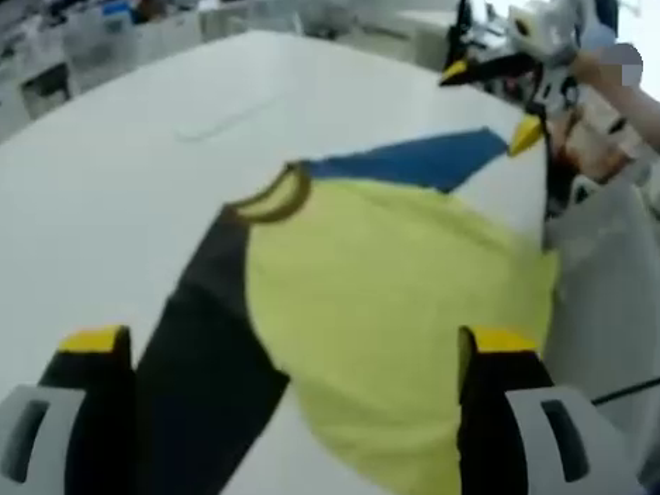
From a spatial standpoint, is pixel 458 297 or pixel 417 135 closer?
pixel 458 297

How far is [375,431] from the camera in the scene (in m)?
0.224

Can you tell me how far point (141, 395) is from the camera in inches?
8.30

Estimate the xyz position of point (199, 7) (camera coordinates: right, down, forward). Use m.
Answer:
(-1.079, -2.041, 1.770)

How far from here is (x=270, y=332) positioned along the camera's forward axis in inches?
10.34

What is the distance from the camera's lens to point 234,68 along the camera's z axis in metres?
0.694

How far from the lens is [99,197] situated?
1.155 ft

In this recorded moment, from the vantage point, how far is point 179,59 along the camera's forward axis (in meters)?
0.752

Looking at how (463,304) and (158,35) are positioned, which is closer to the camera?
(463,304)

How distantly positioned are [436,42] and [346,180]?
214.2 cm

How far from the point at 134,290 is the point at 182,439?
0.563 feet

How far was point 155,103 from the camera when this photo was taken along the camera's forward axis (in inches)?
21.57

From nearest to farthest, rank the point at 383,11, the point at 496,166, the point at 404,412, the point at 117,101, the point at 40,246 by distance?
the point at 404,412
the point at 40,246
the point at 496,166
the point at 117,101
the point at 383,11

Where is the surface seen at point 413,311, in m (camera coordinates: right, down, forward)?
(0.087, 0.068, 0.301)

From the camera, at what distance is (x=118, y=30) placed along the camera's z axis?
1051mm

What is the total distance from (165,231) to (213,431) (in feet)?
0.800

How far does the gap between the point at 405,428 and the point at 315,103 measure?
1.917ft

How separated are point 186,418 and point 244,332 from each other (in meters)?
0.101

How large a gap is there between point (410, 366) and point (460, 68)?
35.7 cm

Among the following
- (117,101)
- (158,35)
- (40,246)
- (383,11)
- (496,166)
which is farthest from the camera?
(383,11)

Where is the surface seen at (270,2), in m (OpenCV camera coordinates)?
(-0.450, -2.100, 1.904)

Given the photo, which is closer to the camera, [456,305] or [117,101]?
[456,305]

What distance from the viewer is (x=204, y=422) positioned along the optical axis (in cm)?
21.0
